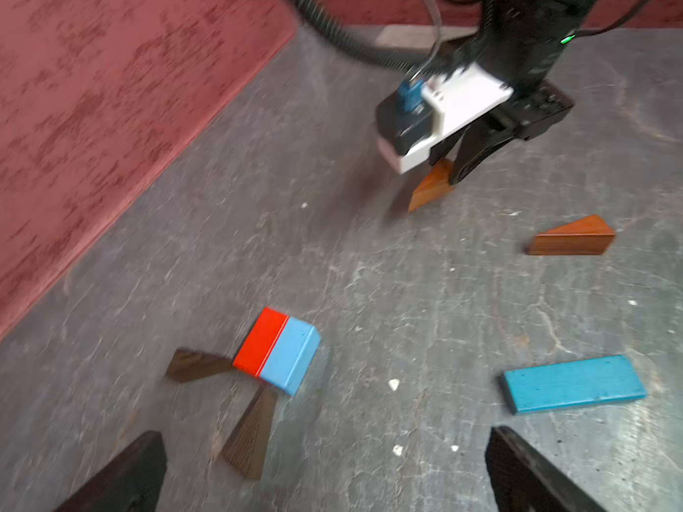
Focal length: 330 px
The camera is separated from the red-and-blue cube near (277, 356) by 0.297 meters.
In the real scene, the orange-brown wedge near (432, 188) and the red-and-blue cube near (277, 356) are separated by 0.215 meters, point to point.
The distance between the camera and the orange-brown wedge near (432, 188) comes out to 0.338 meters.
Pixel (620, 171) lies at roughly 0.376 meters from the camera.
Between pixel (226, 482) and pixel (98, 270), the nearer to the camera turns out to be pixel (226, 482).
